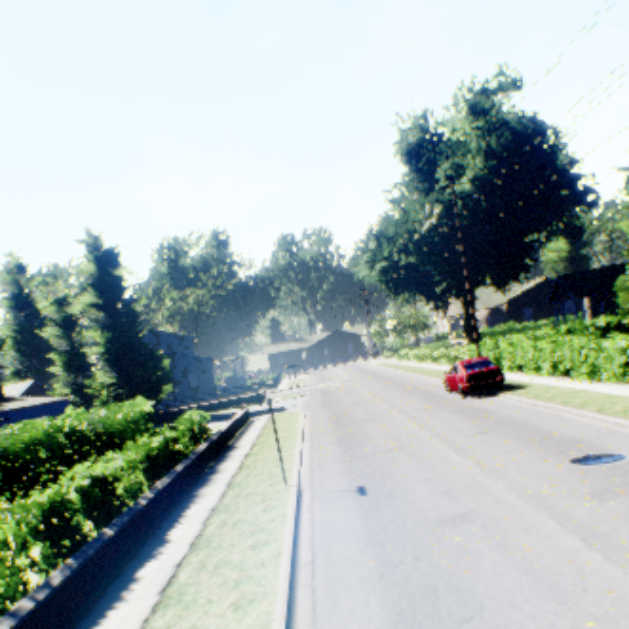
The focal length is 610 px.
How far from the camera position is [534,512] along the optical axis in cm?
1027

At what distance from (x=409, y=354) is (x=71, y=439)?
5472 cm

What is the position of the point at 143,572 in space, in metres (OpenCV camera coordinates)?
(-3.13, 4.74, 10.34)

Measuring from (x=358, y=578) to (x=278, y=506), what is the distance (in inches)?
203

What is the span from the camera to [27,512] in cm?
986

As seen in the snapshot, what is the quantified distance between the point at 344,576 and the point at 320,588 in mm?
478

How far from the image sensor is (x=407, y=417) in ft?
83.2

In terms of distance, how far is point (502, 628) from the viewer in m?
6.42

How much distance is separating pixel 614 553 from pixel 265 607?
191 inches

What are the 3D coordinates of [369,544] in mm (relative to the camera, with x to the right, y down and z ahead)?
(974, 4043, 10087)

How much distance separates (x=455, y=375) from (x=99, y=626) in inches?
914

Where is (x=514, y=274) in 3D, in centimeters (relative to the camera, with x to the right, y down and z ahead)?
(1877, -313, 5974)

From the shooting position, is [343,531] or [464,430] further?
[464,430]

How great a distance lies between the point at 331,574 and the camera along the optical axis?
8.97 m

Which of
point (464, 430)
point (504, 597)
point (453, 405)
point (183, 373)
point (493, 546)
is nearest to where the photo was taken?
point (504, 597)

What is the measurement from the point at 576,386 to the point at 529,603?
1924 cm

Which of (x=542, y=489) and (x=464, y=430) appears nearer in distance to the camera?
(x=542, y=489)

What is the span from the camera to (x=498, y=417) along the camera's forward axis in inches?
832

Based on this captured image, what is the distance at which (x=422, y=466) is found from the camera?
50.7ft

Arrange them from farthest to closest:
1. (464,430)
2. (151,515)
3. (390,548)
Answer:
(464,430) → (151,515) → (390,548)

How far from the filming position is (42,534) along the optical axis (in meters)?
9.88

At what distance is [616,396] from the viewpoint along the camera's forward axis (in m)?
20.4
